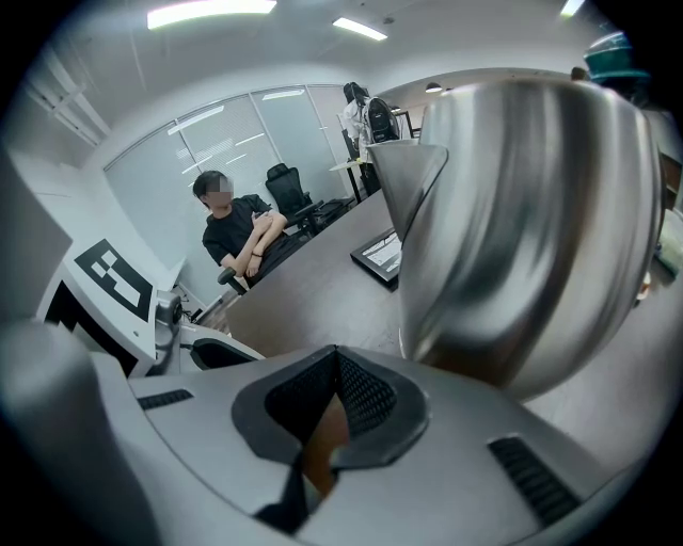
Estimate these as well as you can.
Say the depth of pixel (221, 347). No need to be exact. 5 in, roughly.
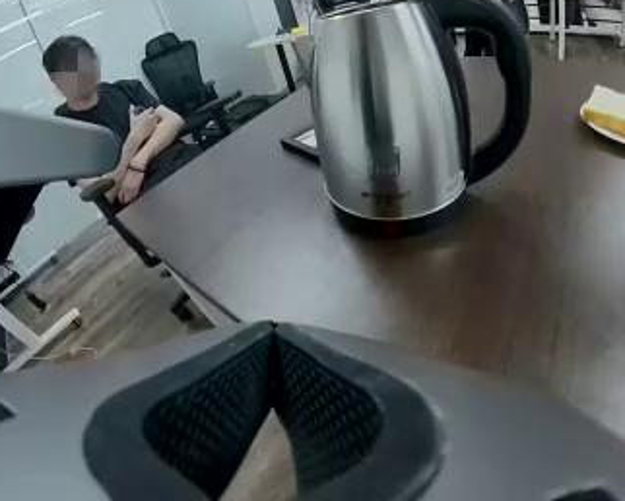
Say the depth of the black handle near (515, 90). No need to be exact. 9 in, roughly.
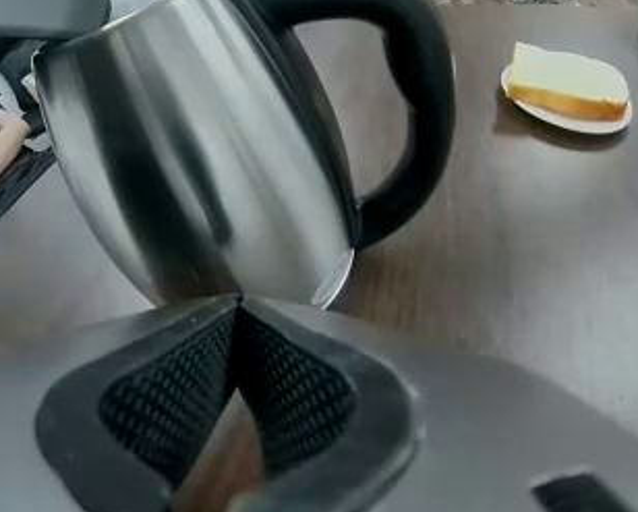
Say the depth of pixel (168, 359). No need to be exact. 3 in, roughly.
